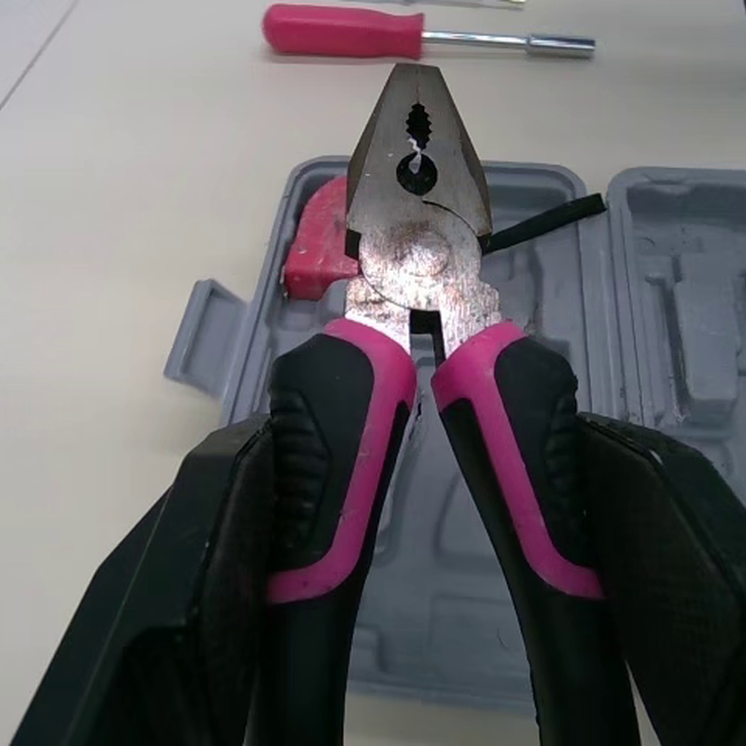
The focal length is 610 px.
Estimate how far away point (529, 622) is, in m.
0.080
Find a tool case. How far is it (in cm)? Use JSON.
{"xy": [667, 296], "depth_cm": 21.4}
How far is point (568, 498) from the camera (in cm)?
8.4
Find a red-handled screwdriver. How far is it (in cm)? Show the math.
Position in the image: (297, 30)
Edges: (262, 27), (594, 46)
Apparent size = √((594 - 262)² + (46 - 27)²) = 333 px
Actual size ≈ 17.5 cm
Depth = focal length × actual size / apparent size = 610 × 17.5 / 333 = 32.1 cm
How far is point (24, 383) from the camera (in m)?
0.238
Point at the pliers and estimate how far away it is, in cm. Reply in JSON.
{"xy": [342, 389], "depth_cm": 8.9}
